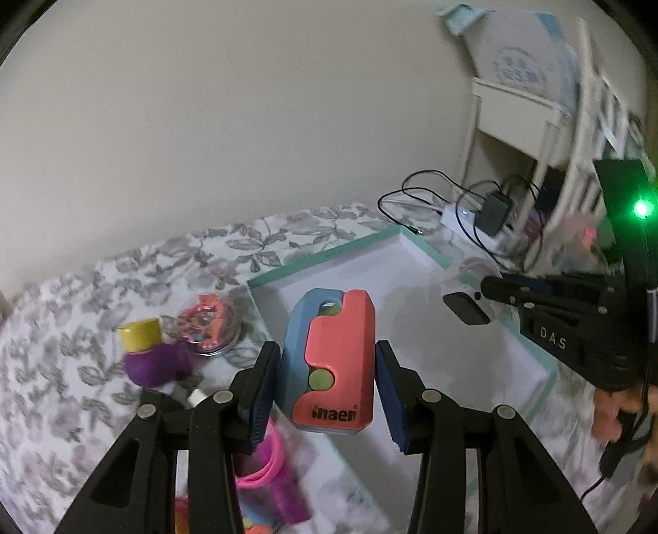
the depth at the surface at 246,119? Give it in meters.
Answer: It's about 0.349 m away.
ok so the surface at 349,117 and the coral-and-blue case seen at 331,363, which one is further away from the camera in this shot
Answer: The surface at 349,117.
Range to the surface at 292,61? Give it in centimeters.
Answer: About 31.3 cm.
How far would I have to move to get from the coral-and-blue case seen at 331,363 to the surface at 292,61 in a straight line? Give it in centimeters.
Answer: Around 42.4 cm, point to point.
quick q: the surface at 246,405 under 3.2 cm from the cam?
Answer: no
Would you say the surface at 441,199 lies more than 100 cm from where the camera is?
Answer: no
